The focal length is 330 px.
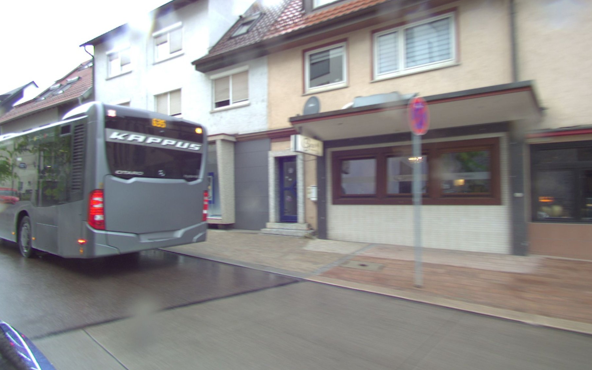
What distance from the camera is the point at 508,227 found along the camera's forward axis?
7.10 meters

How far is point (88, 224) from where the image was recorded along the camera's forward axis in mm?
5232

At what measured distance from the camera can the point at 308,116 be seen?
7.86 m

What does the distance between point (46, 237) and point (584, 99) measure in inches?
439

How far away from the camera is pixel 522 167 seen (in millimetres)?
6914

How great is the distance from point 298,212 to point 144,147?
5290 mm

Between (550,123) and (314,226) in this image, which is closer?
(550,123)

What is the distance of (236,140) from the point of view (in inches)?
453

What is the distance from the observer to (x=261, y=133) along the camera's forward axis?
1088 centimetres

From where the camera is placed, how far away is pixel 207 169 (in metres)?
7.33

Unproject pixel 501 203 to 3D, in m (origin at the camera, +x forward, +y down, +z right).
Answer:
(7.19, 0.38, 4.43)

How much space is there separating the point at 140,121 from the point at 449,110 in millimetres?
6141

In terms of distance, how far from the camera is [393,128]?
8054 millimetres

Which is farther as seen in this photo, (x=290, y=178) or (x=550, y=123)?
(x=290, y=178)

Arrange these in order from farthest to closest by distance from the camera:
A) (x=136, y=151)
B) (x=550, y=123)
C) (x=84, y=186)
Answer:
(x=550, y=123)
(x=136, y=151)
(x=84, y=186)

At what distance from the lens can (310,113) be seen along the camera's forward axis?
7887 mm

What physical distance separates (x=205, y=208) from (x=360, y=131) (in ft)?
13.9

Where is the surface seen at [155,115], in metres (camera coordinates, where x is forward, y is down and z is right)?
(6.40, -1.35, -2.80)

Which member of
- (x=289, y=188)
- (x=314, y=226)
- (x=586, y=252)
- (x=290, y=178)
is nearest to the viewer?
(x=586, y=252)

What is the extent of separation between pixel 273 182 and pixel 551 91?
24.0 feet

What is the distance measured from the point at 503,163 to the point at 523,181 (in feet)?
1.69

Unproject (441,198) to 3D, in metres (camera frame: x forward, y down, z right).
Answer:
(7.72, 0.30, 3.38)

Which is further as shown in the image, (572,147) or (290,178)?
(290,178)
